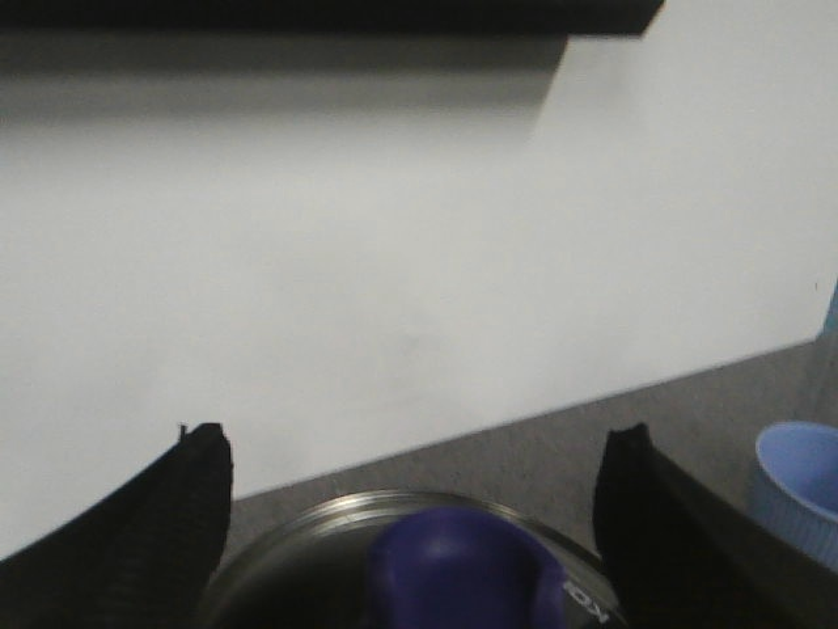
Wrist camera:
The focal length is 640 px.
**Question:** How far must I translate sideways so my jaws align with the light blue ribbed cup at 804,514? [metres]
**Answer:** right by 0.199 m

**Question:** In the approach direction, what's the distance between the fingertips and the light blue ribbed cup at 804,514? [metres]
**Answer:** 0.171 m

